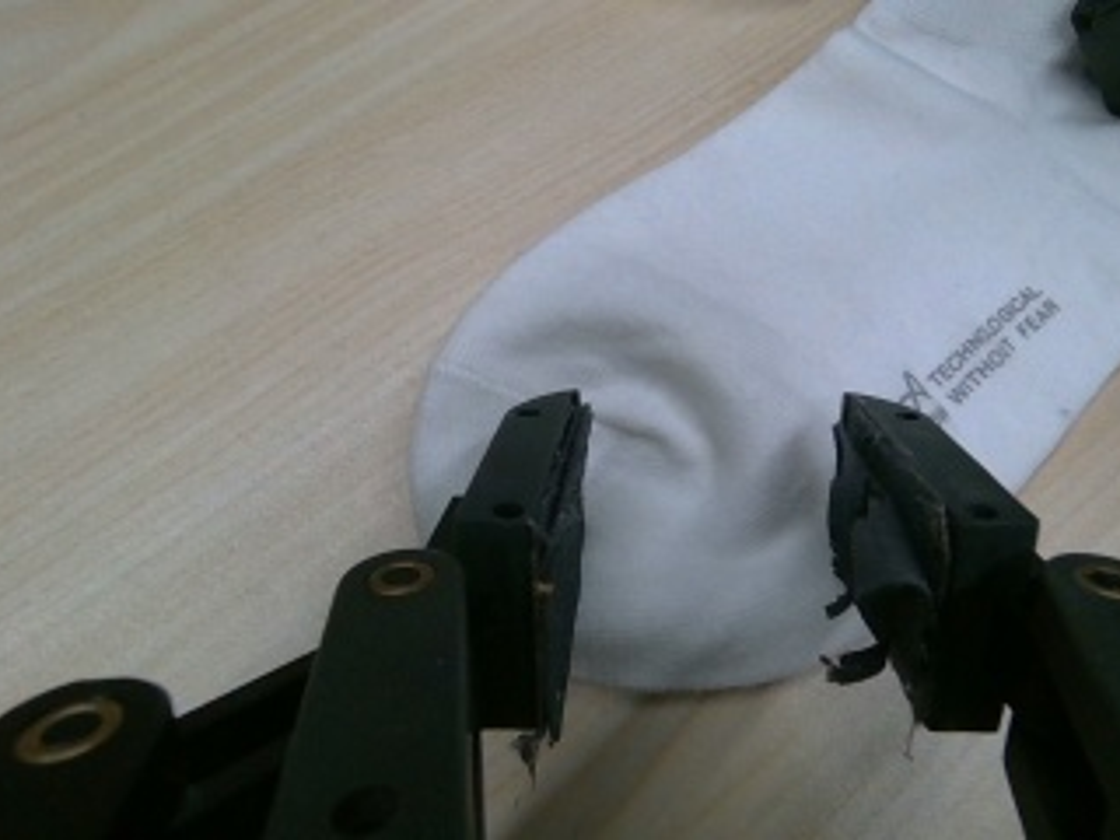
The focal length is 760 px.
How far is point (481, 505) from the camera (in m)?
0.072
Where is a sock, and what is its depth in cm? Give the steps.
Pixel: (929, 236)
Opposite edges: (694, 147), (1014, 485)
Size in pixels = √((1014 - 694)² + (485 - 147)²) = 465 px
Actual size ≈ 8.3 cm
Depth = focal length × actual size / size in pixels = 760 × 8.3 / 465 = 13.6 cm
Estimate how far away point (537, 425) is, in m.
0.089
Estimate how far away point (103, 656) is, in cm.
9.9
